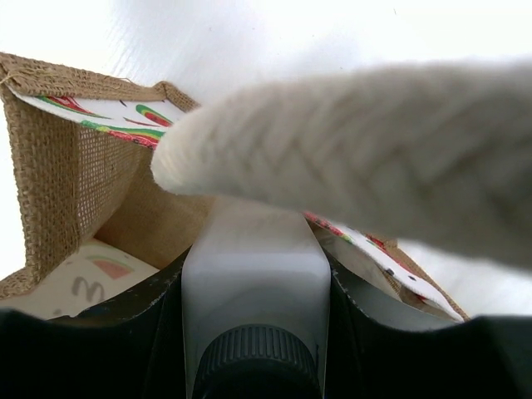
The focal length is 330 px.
Prompt: Please find the distance between the white bottle at (x=258, y=270) and the gripper's fingertips.
1. 0.054 m 2. 0.097 m
Response: 1

Prompt: Do you need to move left to be aligned with the bag at (x=86, y=184)?
1. Yes 2. No
Response: 1

Prompt: How far does the hand need to go straight ahead to be even with the bag at (x=86, y=184)? Report lengths in m.
Response: 0.005 m

